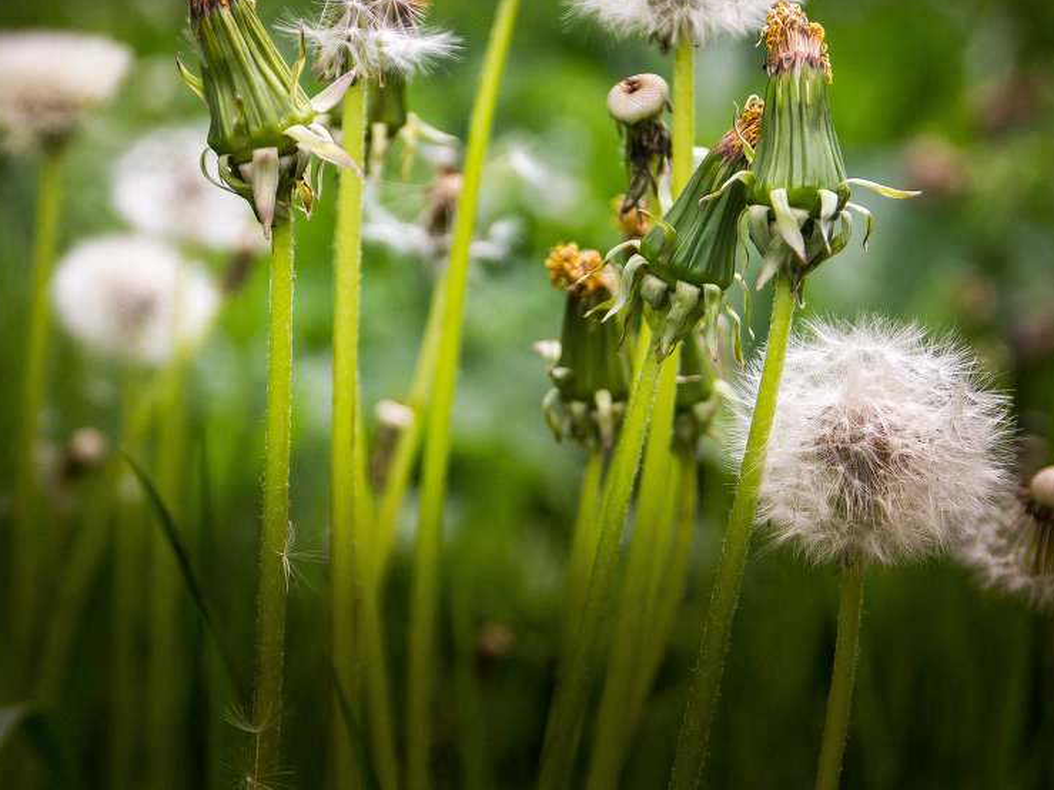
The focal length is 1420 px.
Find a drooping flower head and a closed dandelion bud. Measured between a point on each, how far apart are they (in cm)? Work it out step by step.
Drooping flower head: at (253, 99), depth ≈ 18.4 cm
Closed dandelion bud: at (800, 156), depth ≈ 18.4 cm
Gap in the image plane ≈ 7.1 cm
Depth gap = 18.4 − 18.4 = 0.0 cm
Total distance = √(gap in the image plane² + depth gap²) = √(7.1² + 0.0²) = 7.1 cm
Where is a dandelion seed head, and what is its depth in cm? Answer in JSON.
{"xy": [877, 445], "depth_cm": 21.1}
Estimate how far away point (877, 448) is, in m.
0.211
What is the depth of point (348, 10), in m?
0.202
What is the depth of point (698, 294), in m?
0.191
